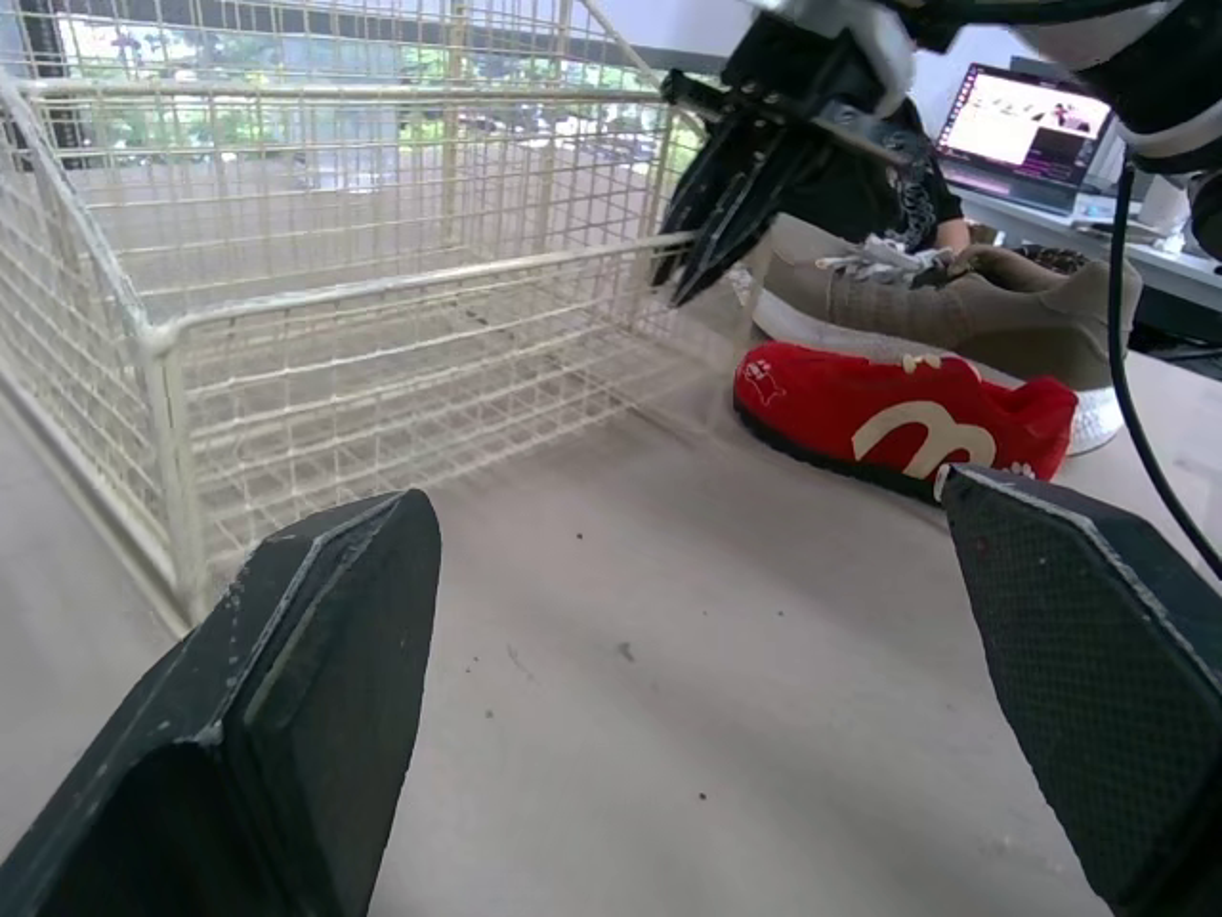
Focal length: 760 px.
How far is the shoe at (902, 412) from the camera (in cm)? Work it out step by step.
Real size ≈ 6.2 cm
Endpoints: (896, 489), (908, 357)
Size in the image = √((908 − 896)² + (489 − 357)²) = 133 px
Depth = focal length × real size ÷ size in the image = 760 × 6.2 ÷ 133 = 35.4 cm
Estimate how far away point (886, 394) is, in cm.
34.5
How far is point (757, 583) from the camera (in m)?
0.28
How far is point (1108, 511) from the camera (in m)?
0.07
